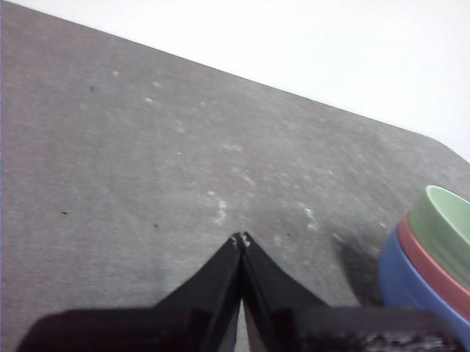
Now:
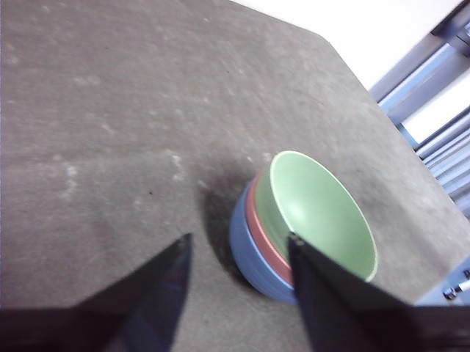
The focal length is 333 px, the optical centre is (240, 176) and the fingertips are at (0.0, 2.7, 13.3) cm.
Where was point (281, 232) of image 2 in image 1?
[455, 247]
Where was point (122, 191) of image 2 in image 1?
[263, 228]
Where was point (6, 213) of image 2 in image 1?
[172, 225]
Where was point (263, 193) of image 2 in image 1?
[420, 213]
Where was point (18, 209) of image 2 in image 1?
[181, 224]
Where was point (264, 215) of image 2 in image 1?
[425, 234]
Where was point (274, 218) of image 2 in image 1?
[440, 231]
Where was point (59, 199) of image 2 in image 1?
[212, 223]
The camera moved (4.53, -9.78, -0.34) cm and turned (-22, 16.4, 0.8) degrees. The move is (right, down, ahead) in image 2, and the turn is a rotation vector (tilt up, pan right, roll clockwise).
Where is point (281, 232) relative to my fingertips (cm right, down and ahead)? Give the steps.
In image 1: (455, 247)
Lens distortion: small
Corrected for the turn = (455, 247) rotated by (22, -16.4, -0.8) degrees = (337, 114)
Disparity in y = 114 - 232 = -118 px
Pixels from centre = 114 - 176 = -62 px
Depth = (focal length · move down - pixels from centre · move ahead) / disparity = (333 · (-9.78) - (-62) · (-0.34)) / (-118) = (-3256.74 - 21.08) / (-118) = -3277.82 / (-118) = 27.8 cm
Right of the camera = (x - centre x) · depth / focal length = (281 - 240) · 27.8 / 333 = 3.4 cm
Down from the camera = (y - centre y) · depth / focal length = (232 - 176) · 27.8 / 333 = 4.7 cm
Offset = (right, down, depth) - fingertips = (3.4, 4.7, 27.8) - (0.0, 2.7, 13.3) = (3.4, 2.0, 14.5) cm
Would the fingertips close on that exact spot? no
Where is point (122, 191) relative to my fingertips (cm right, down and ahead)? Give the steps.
In image 1: (263, 228)
Lens distortion: small
Corrected for the turn = (263, 228) rotated by (22, -16.4, -0.8) degrees = (165, 98)
Disparity in y = 98 - 191 = -93 px
Pixels from centre = 98 - 176 = -78 px
Depth = (focal length · move down - pixels from centre · move ahead) / disparity = (333 · (-9.78) - (-78) · (-0.34)) / (-93) = (-3256.74 - 26.52) / (-93) = -3283.26 / (-93) = 35.3 cm
Right of the camera = (x - centre x) · depth / focal length = (122 - 240) · 35.3 / 333 = -12.5 cm
Down from the camera = (y - centre y) · depth / focal length = (191 - 176) · 35.3 / 333 = 1.6 cm
Offset = (right, down, depth) - fingertips = (-12.5, 1.6, 35.3) - (0.0, 2.7, 13.3) = (-12.5, -1.1, 22.0) cm
Would the fingertips close on that exact spot? no
